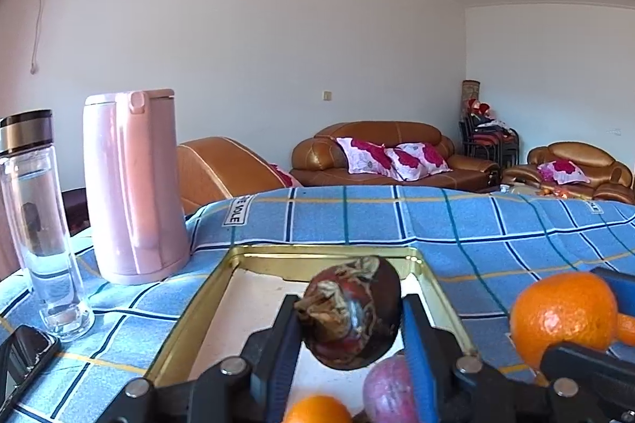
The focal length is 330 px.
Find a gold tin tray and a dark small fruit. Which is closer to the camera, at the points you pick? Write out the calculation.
Gold tin tray: pixel (294, 261), depth ≈ 33.8 cm
Dark small fruit: pixel (350, 308), depth ≈ 10.8 cm
Comparison: 10.8 < 33.8
Answer: dark small fruit
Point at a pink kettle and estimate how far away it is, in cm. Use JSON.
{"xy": [130, 128], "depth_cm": 24.4}
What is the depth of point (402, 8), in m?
3.217
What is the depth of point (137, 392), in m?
0.061
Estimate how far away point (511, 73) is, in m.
3.799
